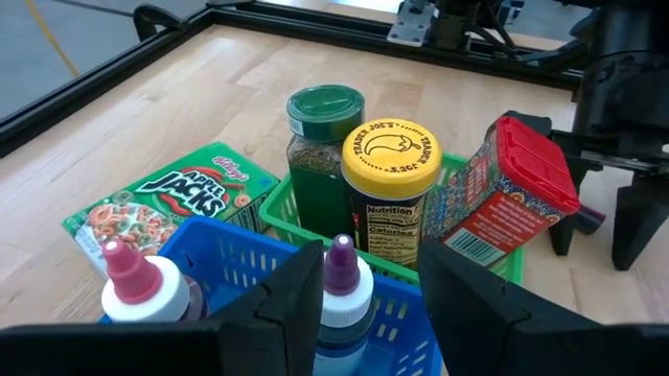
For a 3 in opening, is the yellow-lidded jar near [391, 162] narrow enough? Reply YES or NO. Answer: YES.
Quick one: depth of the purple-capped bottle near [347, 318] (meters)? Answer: About 0.126 m.
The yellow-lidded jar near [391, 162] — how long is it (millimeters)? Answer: About 73 mm.
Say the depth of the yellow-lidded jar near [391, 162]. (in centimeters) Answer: About 15.7 cm.
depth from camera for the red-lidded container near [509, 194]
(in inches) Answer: About 6.7 in.
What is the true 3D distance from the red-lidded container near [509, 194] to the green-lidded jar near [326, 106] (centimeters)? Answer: About 10.7 cm.
